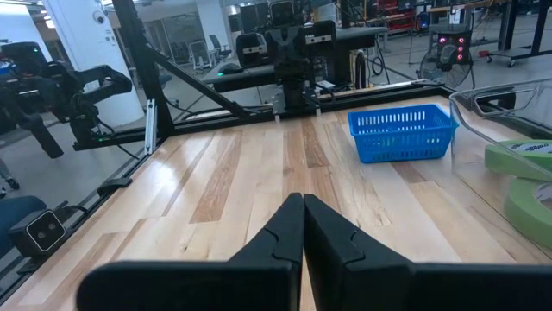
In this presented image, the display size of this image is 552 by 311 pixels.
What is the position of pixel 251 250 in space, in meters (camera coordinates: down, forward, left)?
(0.021, 0.063, 0.006)

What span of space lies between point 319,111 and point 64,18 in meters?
3.951

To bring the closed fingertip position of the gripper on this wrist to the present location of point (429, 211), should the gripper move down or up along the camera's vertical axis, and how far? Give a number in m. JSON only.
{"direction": "down", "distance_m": 0.046}

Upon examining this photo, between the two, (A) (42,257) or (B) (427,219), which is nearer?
(B) (427,219)

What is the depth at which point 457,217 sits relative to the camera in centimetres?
30.6

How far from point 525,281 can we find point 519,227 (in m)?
0.329

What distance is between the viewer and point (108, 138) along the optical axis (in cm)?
79.1

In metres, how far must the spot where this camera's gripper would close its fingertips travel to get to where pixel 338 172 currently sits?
0.352

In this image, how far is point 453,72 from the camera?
3.222 meters

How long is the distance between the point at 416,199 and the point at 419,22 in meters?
4.798

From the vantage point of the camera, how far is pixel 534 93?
1.478ft

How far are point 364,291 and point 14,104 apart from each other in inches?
33.75

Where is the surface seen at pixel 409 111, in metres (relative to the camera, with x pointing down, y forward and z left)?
(-0.083, 0.504, -0.241)

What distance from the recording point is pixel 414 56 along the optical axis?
152.43 inches

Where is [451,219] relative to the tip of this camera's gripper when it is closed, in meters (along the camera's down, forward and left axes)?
(0.050, 0.194, -0.181)

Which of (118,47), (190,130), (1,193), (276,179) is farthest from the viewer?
(118,47)

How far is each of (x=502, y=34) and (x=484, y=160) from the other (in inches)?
178.14

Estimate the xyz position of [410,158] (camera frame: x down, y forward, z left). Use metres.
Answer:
(0.002, 0.440, -0.211)

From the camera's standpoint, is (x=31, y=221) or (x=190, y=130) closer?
(x=31, y=221)

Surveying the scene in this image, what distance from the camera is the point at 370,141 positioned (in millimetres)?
438

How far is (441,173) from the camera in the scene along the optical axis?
1.299ft

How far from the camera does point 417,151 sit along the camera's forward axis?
432mm

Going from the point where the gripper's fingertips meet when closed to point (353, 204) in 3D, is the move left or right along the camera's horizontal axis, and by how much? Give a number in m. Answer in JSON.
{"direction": "right", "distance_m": 0.091}

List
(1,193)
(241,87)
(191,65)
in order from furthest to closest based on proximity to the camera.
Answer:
(191,65)
(1,193)
(241,87)

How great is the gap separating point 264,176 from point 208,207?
0.359 ft

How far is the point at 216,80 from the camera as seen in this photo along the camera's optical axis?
1.136 m

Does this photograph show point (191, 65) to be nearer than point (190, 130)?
No
